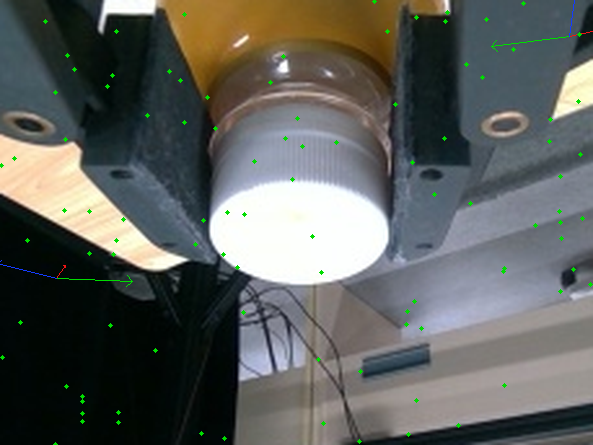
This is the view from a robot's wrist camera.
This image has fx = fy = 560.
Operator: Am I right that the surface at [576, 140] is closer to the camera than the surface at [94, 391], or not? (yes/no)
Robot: Yes.
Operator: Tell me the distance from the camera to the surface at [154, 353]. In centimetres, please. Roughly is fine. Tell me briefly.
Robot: About 162 centimeters from the camera.
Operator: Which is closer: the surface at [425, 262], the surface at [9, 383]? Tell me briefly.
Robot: The surface at [9, 383], it seems.
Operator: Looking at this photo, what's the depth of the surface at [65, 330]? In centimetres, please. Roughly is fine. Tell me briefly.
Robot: Estimated at 156 centimeters.
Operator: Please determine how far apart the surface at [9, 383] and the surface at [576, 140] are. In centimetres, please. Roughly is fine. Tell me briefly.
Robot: roughly 148 centimeters
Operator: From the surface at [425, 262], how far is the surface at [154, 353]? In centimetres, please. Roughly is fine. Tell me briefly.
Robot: About 87 centimeters, straight-line.
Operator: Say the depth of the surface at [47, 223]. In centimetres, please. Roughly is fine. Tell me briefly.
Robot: About 161 centimeters from the camera.
